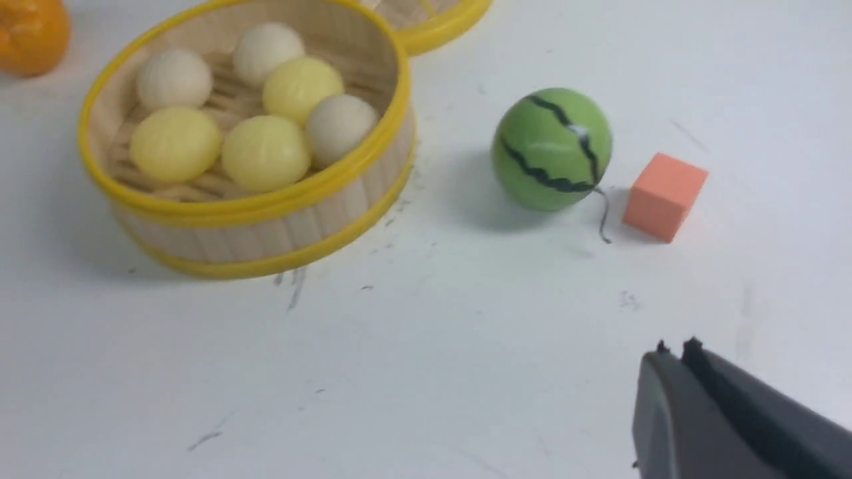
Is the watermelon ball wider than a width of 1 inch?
yes
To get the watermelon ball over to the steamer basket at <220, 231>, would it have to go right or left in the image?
left
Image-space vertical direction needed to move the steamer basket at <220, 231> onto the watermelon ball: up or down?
up
